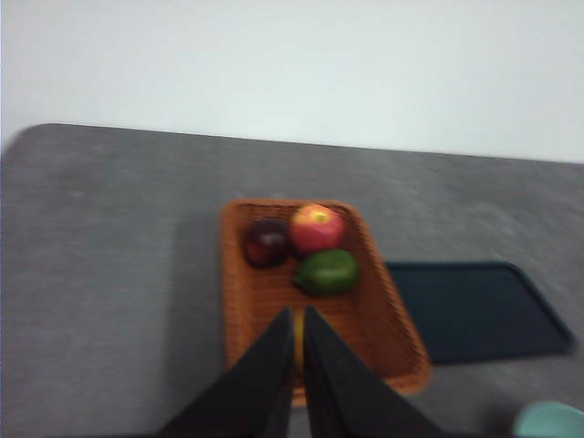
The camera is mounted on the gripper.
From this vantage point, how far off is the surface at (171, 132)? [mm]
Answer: The camera is 800 millimetres from the surface at (171, 132).
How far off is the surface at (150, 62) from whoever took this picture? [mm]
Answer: The camera is 711 millimetres from the surface at (150, 62).
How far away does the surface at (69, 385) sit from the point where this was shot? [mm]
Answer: I'd say 387 millimetres.
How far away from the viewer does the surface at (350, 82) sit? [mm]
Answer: Close to 805 millimetres.
